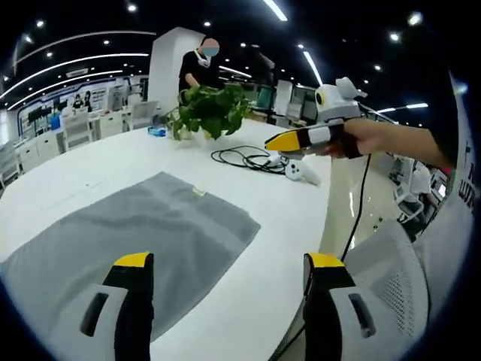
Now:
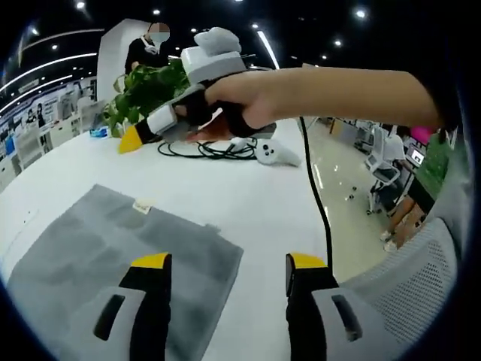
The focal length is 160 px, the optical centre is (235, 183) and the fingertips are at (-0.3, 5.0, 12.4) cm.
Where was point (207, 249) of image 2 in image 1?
[238, 220]
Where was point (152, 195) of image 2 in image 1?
[206, 185]
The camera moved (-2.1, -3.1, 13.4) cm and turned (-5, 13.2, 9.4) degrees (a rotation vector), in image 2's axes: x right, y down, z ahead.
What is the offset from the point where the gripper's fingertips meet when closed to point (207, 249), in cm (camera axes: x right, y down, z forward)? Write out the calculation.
Match in image 1: (238, 220)
Lens distortion: small
With the camera's turn undone = (238, 220) rotated by (5, -13.2, -9.4) degrees = (206, 208)
Disparity in y = 208 - 249 = -41 px
Pixels from centre = 208 - 183 = 25 px
Depth = (focal length * move down - pixels from centre * move ahead) / disparity = (160 * (-3.1) - 25 * 13.4) / (-41) = (-496 - 335) / (-41) = -831 / (-41) = 20.3 cm
Right of the camera ~ -3.9 cm
Down from the camera ~ 9.1 cm
Offset = (right, down, depth) - fingertips = (-3.9, 9.1, 20.3) - (-0.3, 5.0, 12.4) = (-3.6, 4.1, 7.9) cm
Between the fingers? no
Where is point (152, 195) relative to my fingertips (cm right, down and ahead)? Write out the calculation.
Match in image 1: (206, 185)
Lens distortion: small
With the camera's turn undone = (206, 185) rotated by (5, -13.2, -9.4) degrees = (165, 179)
Disparity in y = 179 - 195 = -16 px
Pixels from centre = 179 - 183 = -4 px
Depth = (focal length * move down - pixels from centre * move ahead) / disparity = (160 * (-3.1) - (-4) * 13.4) / (-16) = (-496 - (-53.6)) / (-16) = -442.4 / (-16) = 27.6 cm
Right of the camera ~ -16.0 cm
Down from the camera ~ 2.3 cm
Offset = (right, down, depth) - fingertips = (-16.0, 2.3, 27.6) - (-0.3, 5.0, 12.4) = (-15.7, -2.7, 15.2) cm
Between the fingers? no
